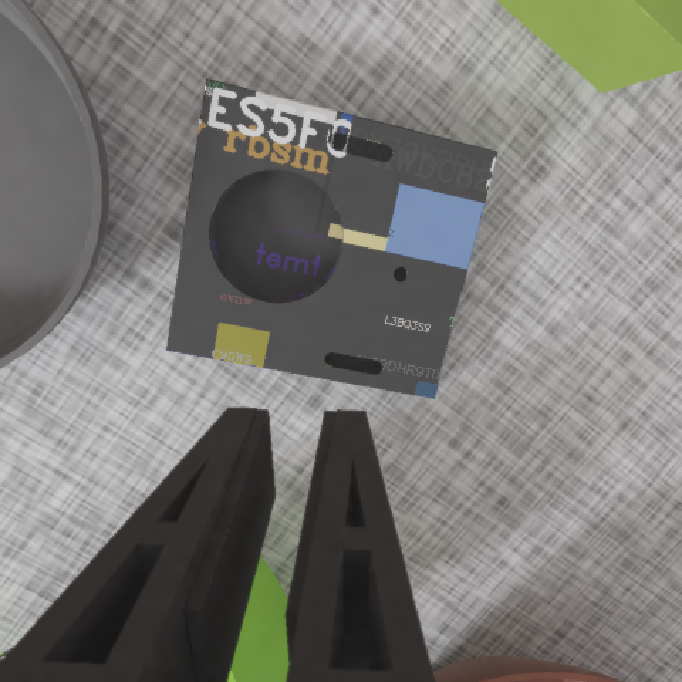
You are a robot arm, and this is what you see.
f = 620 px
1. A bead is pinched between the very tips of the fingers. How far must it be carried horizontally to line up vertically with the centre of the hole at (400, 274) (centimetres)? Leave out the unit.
3.3
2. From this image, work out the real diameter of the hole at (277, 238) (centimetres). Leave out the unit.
4.4
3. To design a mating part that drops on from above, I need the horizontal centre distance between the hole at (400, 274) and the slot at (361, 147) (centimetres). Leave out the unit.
4.3
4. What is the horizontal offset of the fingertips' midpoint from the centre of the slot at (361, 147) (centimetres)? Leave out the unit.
5.6
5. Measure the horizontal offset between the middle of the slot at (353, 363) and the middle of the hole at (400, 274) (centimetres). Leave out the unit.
3.5
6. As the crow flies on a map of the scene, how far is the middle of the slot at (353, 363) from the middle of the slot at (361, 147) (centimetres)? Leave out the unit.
7.3
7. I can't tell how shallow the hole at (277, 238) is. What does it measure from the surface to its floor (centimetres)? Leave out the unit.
1.1
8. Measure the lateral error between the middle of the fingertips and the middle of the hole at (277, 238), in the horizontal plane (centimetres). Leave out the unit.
2.6
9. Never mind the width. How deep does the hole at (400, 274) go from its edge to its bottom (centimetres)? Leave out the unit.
0.4
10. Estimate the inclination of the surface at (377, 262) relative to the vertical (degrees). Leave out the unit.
90
